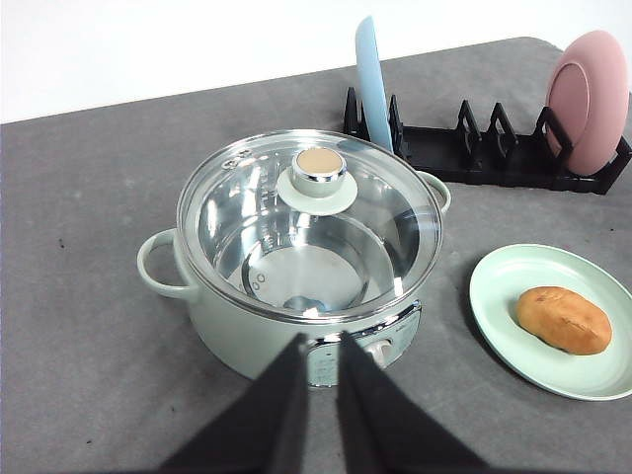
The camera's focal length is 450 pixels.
Prompt: Compared with 4.3 inches, is the potato narrower? Reply YES or NO.
Response: YES

Prompt: The camera is staying still. Which way should the green plate near (494, 295) move so it's centred from side to side in the photo?
Response: Left

Prompt: State which way the potato must move sideways for it to be horizontally centred in the photo.
Response: Left

